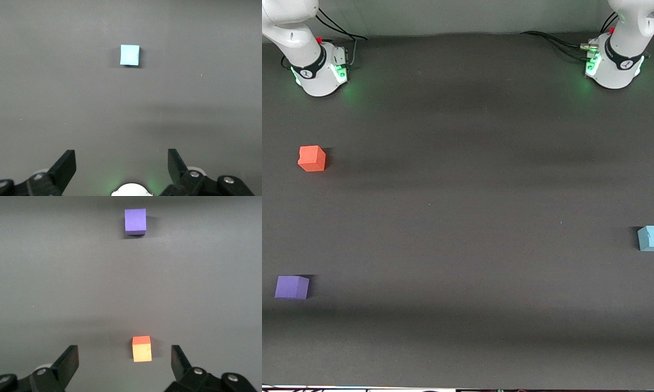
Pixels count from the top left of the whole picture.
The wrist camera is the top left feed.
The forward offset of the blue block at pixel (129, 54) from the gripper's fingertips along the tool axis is 352 mm.
